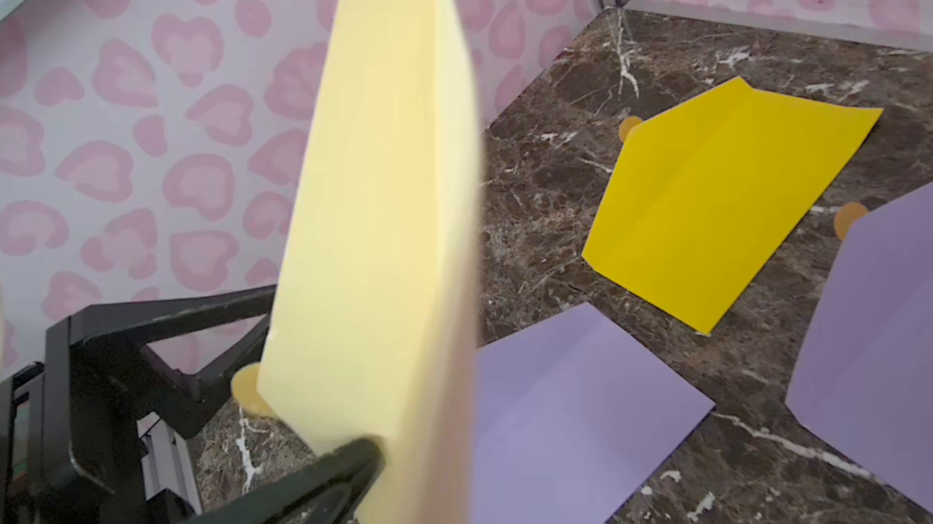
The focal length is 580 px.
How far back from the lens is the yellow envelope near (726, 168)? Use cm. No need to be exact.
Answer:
49 cm
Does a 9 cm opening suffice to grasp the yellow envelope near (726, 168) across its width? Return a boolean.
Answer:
false
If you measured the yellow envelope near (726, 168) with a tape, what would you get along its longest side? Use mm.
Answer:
212 mm
